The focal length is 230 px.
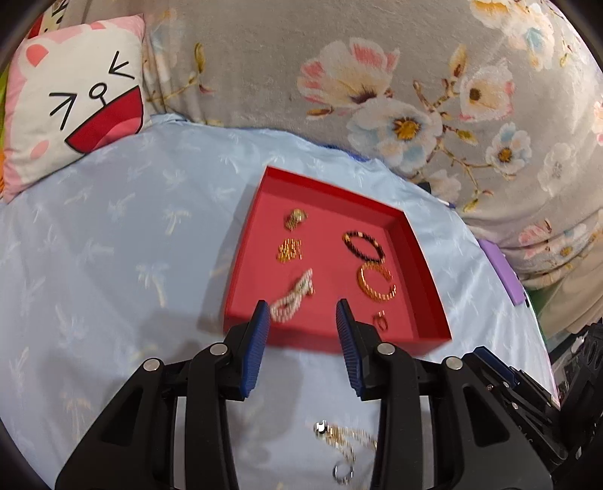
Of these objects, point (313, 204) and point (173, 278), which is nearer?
point (173, 278)

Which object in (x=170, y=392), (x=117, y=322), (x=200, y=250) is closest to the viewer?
(x=170, y=392)

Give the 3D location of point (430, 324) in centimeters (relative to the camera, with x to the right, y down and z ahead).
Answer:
(16.2, 10.0, 24.6)

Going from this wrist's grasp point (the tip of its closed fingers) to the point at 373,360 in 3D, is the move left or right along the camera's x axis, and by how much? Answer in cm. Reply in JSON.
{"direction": "right", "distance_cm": 2.6}

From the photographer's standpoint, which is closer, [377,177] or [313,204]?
[313,204]

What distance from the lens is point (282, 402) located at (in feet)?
0.535

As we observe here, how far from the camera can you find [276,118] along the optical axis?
462 mm

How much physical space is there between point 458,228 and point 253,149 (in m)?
0.525

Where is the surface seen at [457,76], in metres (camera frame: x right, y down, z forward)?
(0.322, -0.348, 0.300)

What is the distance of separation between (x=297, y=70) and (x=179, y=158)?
11.12 inches

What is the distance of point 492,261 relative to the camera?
0.533 meters

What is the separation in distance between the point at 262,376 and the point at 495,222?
764 mm

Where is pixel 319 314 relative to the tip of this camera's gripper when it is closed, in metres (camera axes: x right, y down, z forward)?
(0.019, 0.040, 0.111)

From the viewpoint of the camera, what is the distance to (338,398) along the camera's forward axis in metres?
0.180

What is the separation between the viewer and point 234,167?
368mm

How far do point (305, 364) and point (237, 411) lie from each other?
3.05 inches

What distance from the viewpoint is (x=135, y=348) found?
14.6 centimetres

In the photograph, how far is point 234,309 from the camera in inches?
8.29

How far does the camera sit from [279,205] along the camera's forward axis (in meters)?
0.347

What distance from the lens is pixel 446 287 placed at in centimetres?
35.4

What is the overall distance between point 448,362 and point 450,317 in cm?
31.1

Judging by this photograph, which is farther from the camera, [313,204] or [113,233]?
[313,204]

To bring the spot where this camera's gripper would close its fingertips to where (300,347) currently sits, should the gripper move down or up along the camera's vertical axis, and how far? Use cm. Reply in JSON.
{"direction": "down", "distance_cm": 5.9}

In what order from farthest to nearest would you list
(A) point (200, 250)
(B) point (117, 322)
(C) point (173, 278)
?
1. (A) point (200, 250)
2. (C) point (173, 278)
3. (B) point (117, 322)

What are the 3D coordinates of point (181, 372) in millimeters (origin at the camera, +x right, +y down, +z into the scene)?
(-45, 47, 68)

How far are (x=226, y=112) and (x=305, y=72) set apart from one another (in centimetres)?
19.6

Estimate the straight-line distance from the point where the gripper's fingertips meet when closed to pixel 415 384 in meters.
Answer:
0.083
